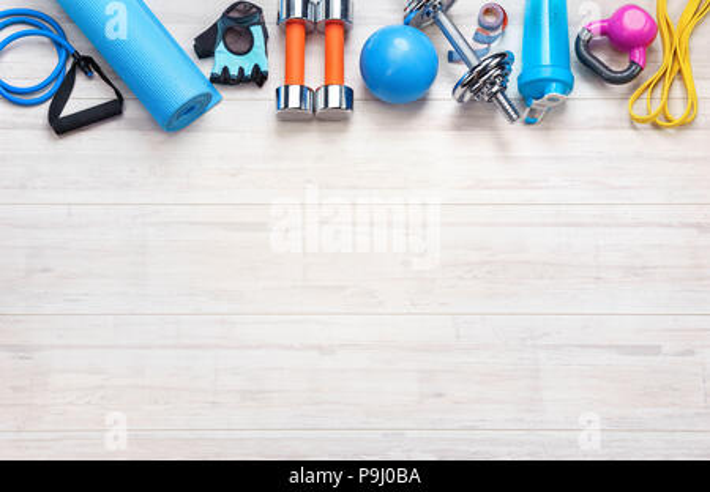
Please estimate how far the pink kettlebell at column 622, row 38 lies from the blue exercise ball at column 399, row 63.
0.43 m
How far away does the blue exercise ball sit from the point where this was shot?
1.56 m
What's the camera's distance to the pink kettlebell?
1.64 m
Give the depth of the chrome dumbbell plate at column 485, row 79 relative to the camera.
1.58 m
